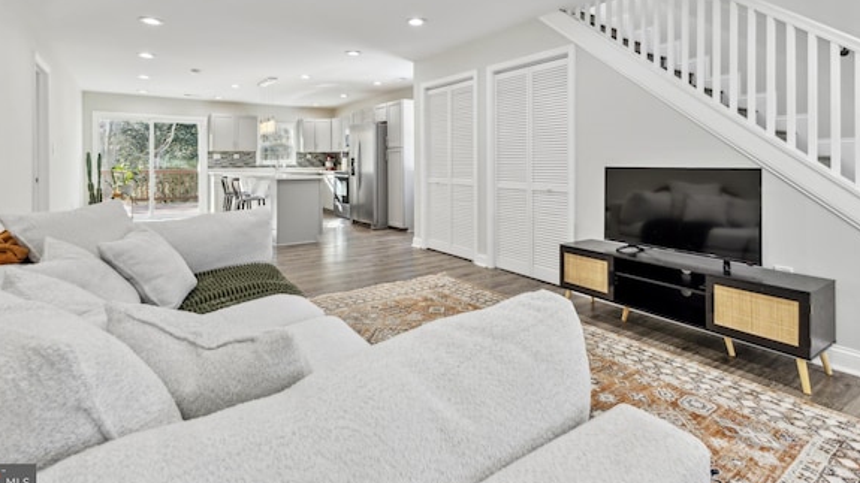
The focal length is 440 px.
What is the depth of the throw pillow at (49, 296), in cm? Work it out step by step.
Edges: (4, 274), (106, 314)
Physical span ≈ 30.4 cm
Span in the image = √((106 - 4)² + (314 - 274)²) = 110 px
Depth = focal length × physical span / span in the image = 440 × 30.4 / 110 = 121.6 cm
